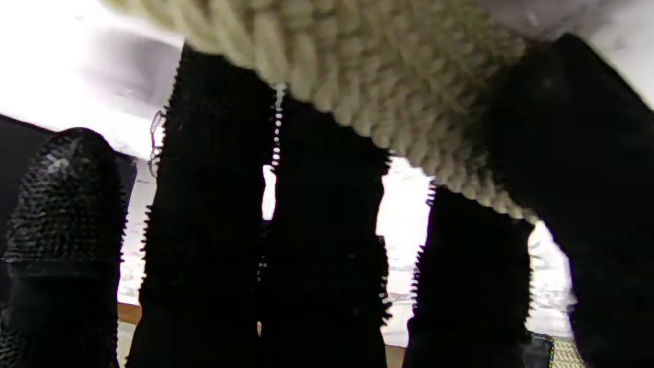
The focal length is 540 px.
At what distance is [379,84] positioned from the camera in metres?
0.08

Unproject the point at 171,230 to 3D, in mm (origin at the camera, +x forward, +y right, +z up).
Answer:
(85, -25, -7)

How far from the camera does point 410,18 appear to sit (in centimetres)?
8.1

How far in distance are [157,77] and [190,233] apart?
0.171 ft

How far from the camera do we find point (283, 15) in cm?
6.9

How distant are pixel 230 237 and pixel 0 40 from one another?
7.2cm

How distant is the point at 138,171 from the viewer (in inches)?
6.93

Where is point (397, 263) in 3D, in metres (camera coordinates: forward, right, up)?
(0.271, 0.034, -0.039)

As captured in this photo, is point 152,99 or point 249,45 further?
point 152,99

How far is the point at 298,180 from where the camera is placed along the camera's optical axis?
3.55 inches

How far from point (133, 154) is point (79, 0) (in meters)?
0.07

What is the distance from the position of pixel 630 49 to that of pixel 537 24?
2.0 centimetres

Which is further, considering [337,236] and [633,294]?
[337,236]

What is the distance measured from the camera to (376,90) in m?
0.08

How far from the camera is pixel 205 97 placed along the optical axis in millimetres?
87

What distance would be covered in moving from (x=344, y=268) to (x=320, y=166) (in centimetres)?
1.7

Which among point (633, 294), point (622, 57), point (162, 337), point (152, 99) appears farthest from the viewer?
point (152, 99)

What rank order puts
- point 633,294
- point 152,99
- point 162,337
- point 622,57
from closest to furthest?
point 633,294 → point 162,337 → point 622,57 → point 152,99

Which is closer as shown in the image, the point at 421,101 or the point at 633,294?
the point at 633,294

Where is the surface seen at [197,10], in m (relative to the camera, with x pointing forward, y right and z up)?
(0.063, -0.016, 0.021)

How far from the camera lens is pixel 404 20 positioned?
0.08 m

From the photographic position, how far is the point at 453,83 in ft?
0.30
